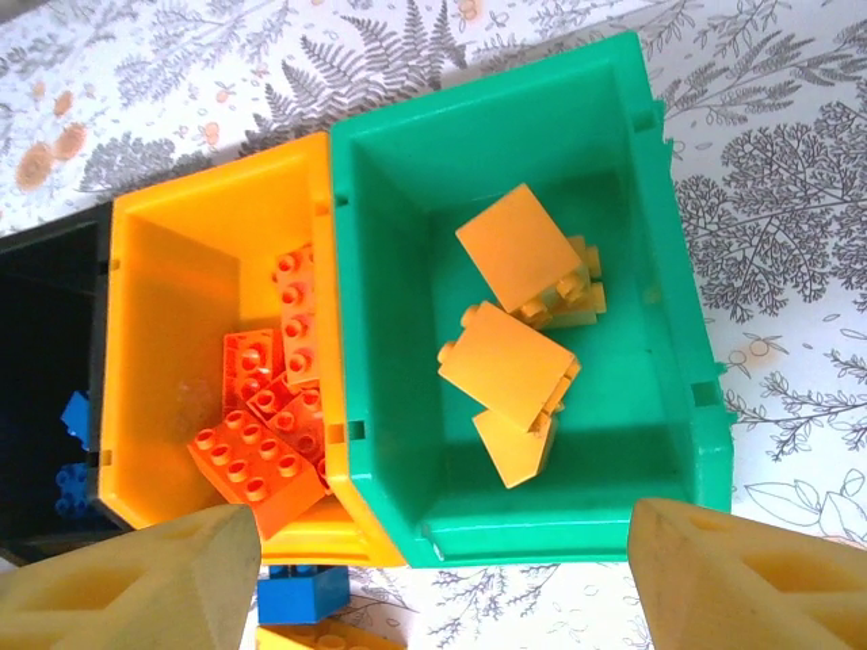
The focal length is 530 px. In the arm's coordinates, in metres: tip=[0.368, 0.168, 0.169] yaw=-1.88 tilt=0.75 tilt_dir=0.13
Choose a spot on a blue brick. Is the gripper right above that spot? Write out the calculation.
Blue brick: at (302, 595)
Going straight down, the gripper lands at: (568, 477)
Offset right in the image ≈ -0.116 m
Offset up in the image ≈ -0.050 m
Image right, in the arm's axes = (cos(yaw), sin(yaw)) = (cos(-1.88), sin(-1.88)) = (-0.304, -0.953)
Image up, in the arm's axes = (-sin(yaw), cos(yaw)) = (0.953, -0.304)
Move = offset right × image right + offset up × image up = -0.116 × (-0.304, -0.953) + (-0.050) × (0.953, -0.304) = (-0.012, 0.126) m
New position = tip + move = (0.368, 0.168) + (-0.012, 0.126) = (0.356, 0.294) m
Distance to move = √((-0.012)² + 0.126²) = 0.127 m
Lined up (within 0.02 m)? 0.127 ≥ 0.02, so no
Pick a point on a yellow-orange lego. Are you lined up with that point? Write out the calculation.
Yellow-orange lego: at (501, 362)
Going straight down, the gripper lands at: (568, 477)
Offset right in the image ≈ -0.011 m
Offset up in the image ≈ 0.043 m
Image right, in the arm's axes = (cos(yaw), sin(yaw)) = (cos(-1.88), sin(-1.88)) = (-0.304, -0.953)
Image up, in the arm's axes = (-sin(yaw), cos(yaw)) = (0.953, -0.304)
Move = offset right × image right + offset up × image up = -0.011 × (-0.304, -0.953) + 0.043 × (0.953, -0.304) = (0.044, -0.003) m
New position = tip + move = (0.368, 0.168) + (0.044, -0.003) = (0.412, 0.165) m
Distance to move = √(0.044² + (-0.003)²) = 0.044 m
Lined up (within 0.02 m)? 0.044 ≥ 0.02, so no
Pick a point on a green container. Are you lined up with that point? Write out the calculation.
Green container: at (566, 125)
Going straight down, the gripper lands at: (568, 477)
Offset right in the image ≈ 0.016 m
Offset up in the image ≈ 0.136 m
Image right, in the arm's axes = (cos(yaw), sin(yaw)) = (cos(-1.88), sin(-1.88)) = (-0.304, -0.953)
Image up, in the arm's axes = (-sin(yaw), cos(yaw)) = (0.953, -0.304)
Move = offset right × image right + offset up × image up = 0.016 × (-0.304, -0.953) + 0.136 × (0.953, -0.304) = (0.125, -0.057) m
New position = tip + move = (0.368, 0.168) + (0.125, -0.057) = (0.493, 0.111) m
Distance to move = √(0.125² + (-0.057)²) = 0.137 m
Lined up (within 0.02 m)? 0.137 ≥ 0.02, so no
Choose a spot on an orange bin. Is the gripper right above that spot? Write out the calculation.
Orange bin: at (199, 237)
Going straight down, the gripper lands at: (568, 477)
Offset right in the image ≈ -0.176 m
Offset up in the image ≈ 0.123 m
Image right, in the arm's axes = (cos(yaw), sin(yaw)) = (cos(-1.88), sin(-1.88)) = (-0.304, -0.953)
Image up, in the arm's axes = (-sin(yaw), cos(yaw)) = (0.953, -0.304)
Move = offset right × image right + offset up × image up = -0.176 × (-0.304, -0.953) + 0.123 × (0.953, -0.304) = (0.171, 0.130) m
New position = tip + move = (0.368, 0.168) + (0.171, 0.130) = (0.539, 0.298) m
Distance to move = √(0.171² + 0.130²) = 0.215 m
Lined up (within 0.02 m)? 0.215 ≥ 0.02, so no
